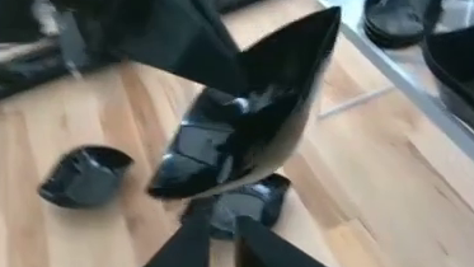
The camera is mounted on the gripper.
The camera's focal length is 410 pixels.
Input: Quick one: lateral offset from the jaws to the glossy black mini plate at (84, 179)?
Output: Left: 11.7 cm.
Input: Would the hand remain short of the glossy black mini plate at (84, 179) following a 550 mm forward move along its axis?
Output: Nope.
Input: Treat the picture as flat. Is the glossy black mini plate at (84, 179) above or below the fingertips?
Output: Above.
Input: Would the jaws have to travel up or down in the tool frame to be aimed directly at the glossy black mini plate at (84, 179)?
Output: Down.
